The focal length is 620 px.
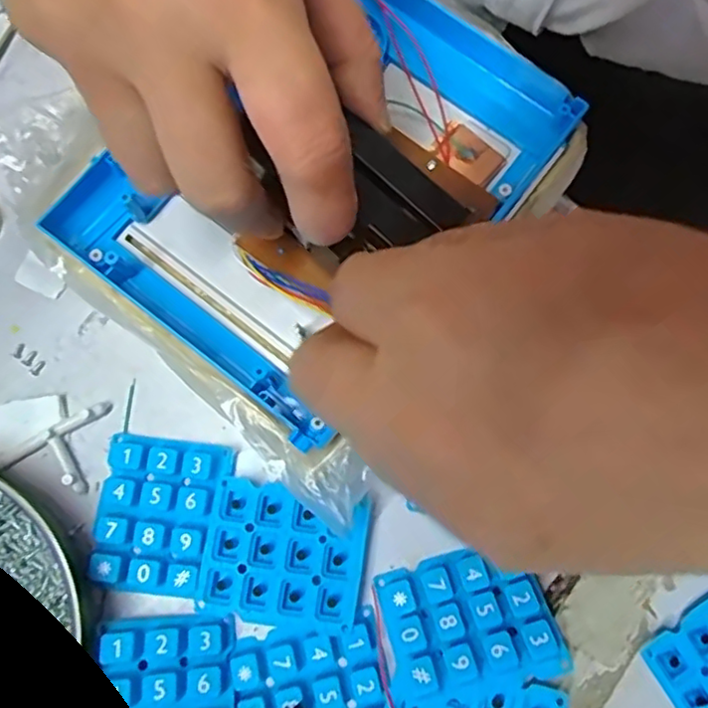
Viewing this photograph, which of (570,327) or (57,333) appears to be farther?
(57,333)

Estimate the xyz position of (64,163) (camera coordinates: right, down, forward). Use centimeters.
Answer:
(-12.0, -7.9, 25.5)

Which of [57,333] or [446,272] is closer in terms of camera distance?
[446,272]

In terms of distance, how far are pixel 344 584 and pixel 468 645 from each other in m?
0.049

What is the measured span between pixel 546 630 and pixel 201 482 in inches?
5.36

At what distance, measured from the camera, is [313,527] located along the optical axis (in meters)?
0.236

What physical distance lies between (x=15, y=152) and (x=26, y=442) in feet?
0.398

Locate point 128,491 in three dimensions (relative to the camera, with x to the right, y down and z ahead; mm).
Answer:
(-87, 53, 239)

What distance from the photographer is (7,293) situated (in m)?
0.264

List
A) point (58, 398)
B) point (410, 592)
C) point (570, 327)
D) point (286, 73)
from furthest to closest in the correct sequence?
point (58, 398), point (410, 592), point (286, 73), point (570, 327)

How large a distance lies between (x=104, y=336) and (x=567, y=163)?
0.198 metres

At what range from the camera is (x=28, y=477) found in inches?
9.84

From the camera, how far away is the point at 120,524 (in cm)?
23.6

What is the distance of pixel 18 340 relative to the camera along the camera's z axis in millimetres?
260

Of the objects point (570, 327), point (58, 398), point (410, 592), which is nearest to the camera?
point (570, 327)

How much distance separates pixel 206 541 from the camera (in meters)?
0.234

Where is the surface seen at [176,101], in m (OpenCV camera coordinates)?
(-0.043, -0.062, 0.151)

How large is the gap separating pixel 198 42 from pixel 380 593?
0.194 m

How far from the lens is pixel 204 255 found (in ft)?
0.787

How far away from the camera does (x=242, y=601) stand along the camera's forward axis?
23.0 centimetres

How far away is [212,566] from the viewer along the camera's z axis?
233mm

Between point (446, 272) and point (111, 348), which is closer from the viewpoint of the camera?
point (446, 272)

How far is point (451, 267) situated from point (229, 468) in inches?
6.20
